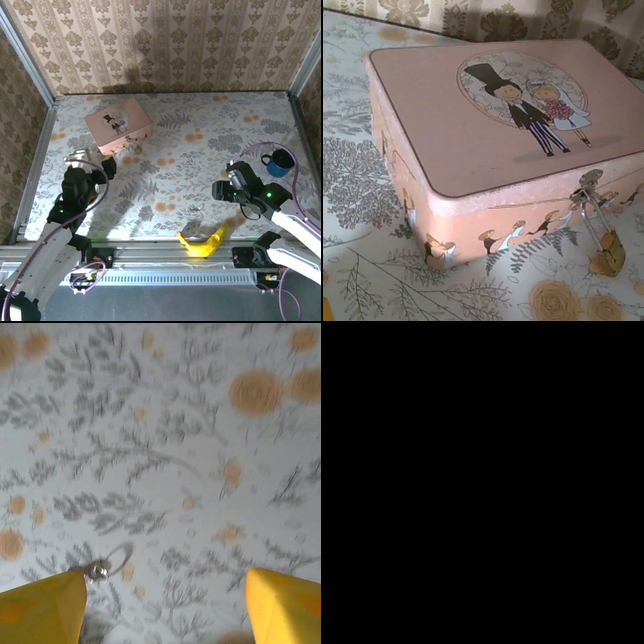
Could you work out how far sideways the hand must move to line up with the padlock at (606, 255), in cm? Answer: 7.2 cm to the right
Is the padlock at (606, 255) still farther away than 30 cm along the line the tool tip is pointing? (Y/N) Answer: N
